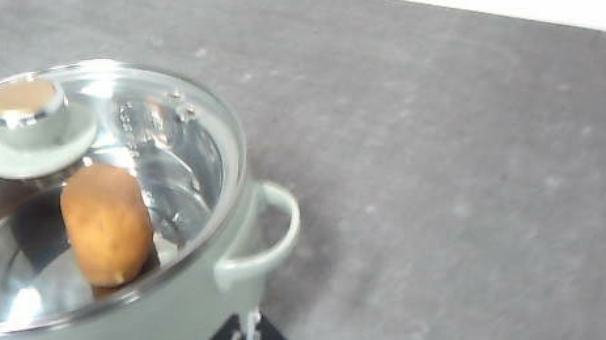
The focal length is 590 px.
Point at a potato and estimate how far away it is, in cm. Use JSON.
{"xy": [104, 211], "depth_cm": 37.8}
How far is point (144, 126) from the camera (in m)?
0.428
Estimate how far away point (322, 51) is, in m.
0.698
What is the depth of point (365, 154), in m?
0.563
